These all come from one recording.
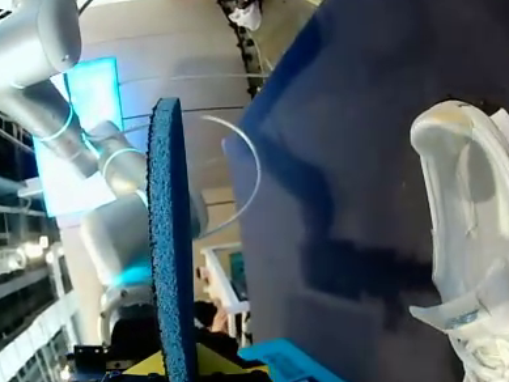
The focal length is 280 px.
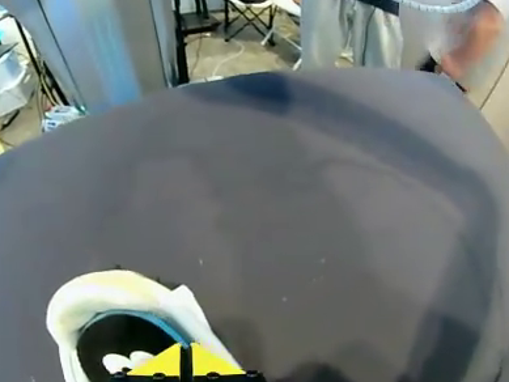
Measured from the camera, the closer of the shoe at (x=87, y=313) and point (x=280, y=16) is the shoe at (x=87, y=313).
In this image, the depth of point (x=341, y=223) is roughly 0.26 metres.
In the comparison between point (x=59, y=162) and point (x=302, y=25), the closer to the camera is point (x=59, y=162).
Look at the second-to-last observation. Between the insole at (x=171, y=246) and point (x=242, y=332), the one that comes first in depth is the insole at (x=171, y=246).
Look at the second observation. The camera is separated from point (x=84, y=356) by 0.09 metres.
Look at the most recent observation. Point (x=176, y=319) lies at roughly 0.11 metres from the camera.
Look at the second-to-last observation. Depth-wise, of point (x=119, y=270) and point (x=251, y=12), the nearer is point (x=119, y=270).
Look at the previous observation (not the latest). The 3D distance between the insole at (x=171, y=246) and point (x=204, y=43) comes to 2.68 metres.
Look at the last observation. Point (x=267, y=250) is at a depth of 0.24 metres.
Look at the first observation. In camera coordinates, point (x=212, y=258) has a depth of 1.97 metres.
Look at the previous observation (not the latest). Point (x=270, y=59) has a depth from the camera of 2.11 metres.
